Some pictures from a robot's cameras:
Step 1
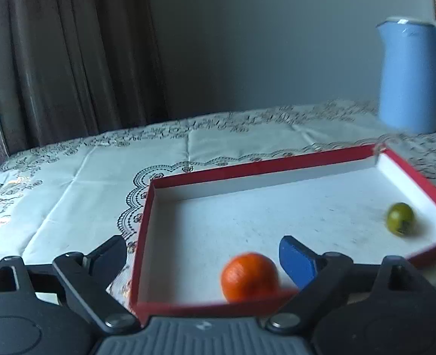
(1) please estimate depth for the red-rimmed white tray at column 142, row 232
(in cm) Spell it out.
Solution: twenty-six centimetres
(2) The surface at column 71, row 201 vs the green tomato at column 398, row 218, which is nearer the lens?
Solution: the green tomato at column 398, row 218
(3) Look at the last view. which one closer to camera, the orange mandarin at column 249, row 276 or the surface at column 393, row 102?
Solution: the orange mandarin at column 249, row 276
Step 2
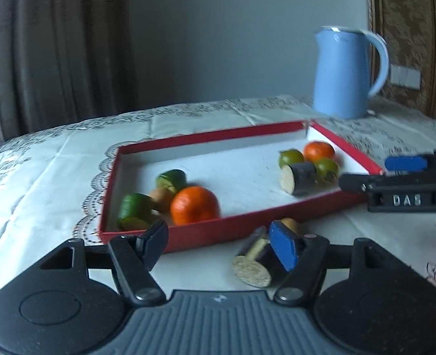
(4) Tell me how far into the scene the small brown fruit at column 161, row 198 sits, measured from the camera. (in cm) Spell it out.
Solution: twenty-four centimetres
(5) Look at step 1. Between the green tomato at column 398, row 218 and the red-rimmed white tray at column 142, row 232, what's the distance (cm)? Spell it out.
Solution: twenty-five centimetres
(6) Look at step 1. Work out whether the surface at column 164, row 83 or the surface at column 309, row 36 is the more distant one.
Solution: the surface at column 164, row 83
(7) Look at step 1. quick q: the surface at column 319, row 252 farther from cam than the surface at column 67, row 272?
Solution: yes
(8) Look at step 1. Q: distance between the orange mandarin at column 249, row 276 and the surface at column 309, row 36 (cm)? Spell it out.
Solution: one hundred twelve centimetres
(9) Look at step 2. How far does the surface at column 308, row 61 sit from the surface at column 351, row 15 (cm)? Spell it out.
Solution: thirty-four centimetres
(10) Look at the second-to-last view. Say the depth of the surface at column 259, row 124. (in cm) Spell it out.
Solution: fifty-seven centimetres
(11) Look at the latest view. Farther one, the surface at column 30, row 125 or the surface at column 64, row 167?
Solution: the surface at column 30, row 125
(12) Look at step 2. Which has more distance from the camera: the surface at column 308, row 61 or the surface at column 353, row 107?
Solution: the surface at column 308, row 61
